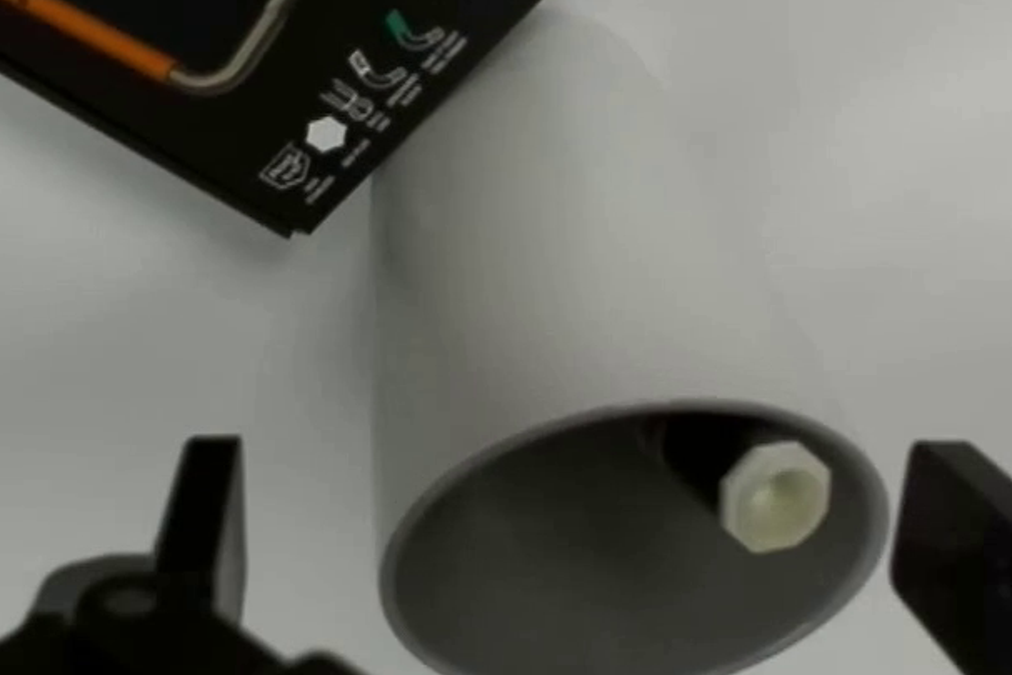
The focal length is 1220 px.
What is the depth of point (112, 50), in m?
0.234
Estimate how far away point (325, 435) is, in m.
0.367
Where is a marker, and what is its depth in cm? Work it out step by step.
Location: (777, 495)
Endpoints: (705, 507), (782, 430)
Size in the image = √((782 - 705)² + (507 - 430)²) = 109 px
Physical size ≈ 1.5 cm
Distance from the camera = focal length · physical size / size in the image = 1220 · 1.5 / 109 = 16.8 cm
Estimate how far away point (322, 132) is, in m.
0.250
